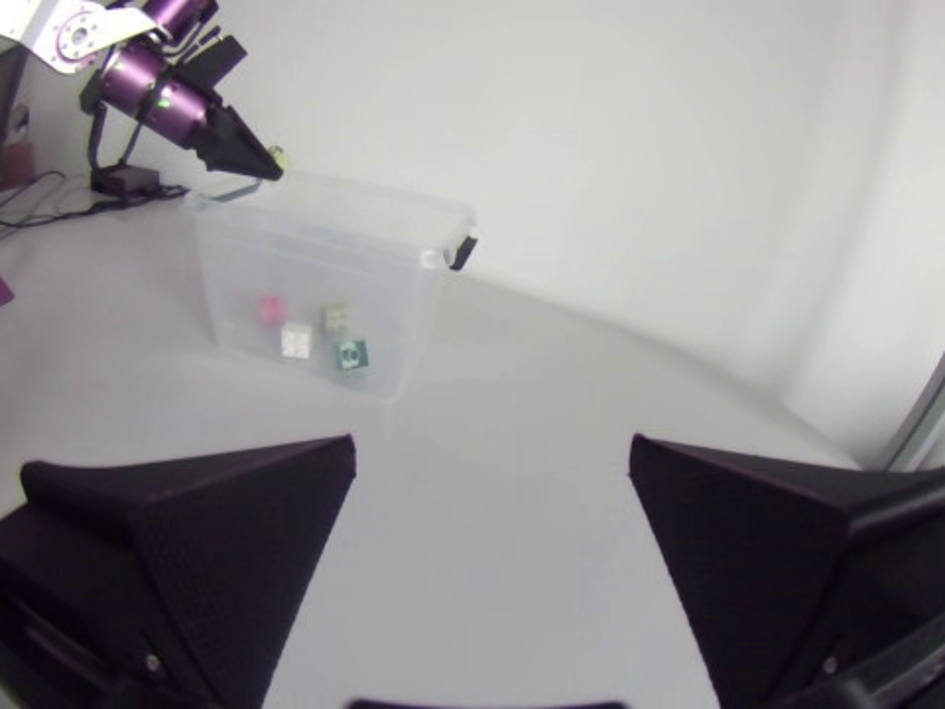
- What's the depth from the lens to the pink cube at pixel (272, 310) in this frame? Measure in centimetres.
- Roughly 40.3 centimeters.
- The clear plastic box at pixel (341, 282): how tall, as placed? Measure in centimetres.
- Roughly 17.8 centimeters.
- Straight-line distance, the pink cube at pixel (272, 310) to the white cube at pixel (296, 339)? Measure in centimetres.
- Roughly 3.9 centimeters.
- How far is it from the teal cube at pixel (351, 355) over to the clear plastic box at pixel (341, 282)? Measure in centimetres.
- Roughly 8.3 centimeters.
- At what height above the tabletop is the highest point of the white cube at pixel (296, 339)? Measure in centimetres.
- Roughly 5.8 centimeters.
